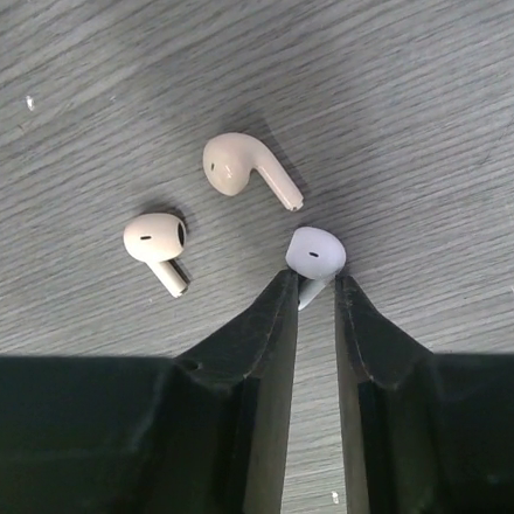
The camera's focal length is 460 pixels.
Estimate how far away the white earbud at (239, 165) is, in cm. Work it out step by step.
Real size ≈ 2.5 cm
Edge pixels: (203, 157), (289, 177)
Size in the image = √((289 - 203)² + (177 - 157)²) = 88 px
Depth = focal length × real size / size in the image = 460 × 2.5 / 88 = 13.1 cm
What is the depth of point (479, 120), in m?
0.12
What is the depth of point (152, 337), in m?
0.17
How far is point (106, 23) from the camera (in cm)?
12.2
